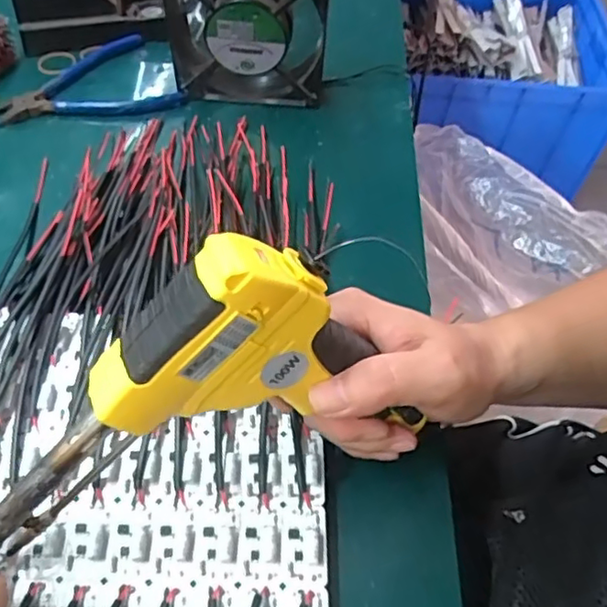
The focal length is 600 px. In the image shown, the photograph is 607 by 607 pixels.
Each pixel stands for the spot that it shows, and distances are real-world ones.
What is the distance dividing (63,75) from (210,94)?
5.15 inches

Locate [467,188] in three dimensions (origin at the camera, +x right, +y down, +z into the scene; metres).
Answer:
(0.207, -0.148, 0.780)

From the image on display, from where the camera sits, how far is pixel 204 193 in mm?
426

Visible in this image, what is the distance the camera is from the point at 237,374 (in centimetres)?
22.3

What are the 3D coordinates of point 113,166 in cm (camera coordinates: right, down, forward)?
(-14.3, -10.3, 43.9)

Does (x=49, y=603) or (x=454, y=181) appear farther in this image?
(x=454, y=181)

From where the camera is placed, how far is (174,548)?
276 millimetres

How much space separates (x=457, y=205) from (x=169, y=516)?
0.628m

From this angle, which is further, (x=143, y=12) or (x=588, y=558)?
(x=143, y=12)

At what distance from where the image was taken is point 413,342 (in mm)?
261

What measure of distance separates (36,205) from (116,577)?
0.851 ft

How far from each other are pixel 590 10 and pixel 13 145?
1.598 metres

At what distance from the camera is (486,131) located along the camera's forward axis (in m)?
1.397

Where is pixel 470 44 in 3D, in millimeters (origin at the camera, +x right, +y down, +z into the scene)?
(398, -623, 1449)

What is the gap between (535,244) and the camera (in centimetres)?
75.8

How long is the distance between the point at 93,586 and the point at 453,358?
0.183m

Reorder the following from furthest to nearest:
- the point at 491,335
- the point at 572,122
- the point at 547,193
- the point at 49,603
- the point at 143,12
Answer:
the point at 572,122 > the point at 547,193 > the point at 143,12 > the point at 491,335 > the point at 49,603

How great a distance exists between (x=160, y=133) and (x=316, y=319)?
30.9 cm

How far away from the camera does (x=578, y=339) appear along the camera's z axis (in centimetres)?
33.1

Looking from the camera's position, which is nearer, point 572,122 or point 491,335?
point 491,335

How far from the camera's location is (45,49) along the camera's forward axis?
53.1 cm

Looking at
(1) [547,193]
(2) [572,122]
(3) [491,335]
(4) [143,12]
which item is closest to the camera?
(3) [491,335]

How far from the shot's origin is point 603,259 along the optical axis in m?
0.715
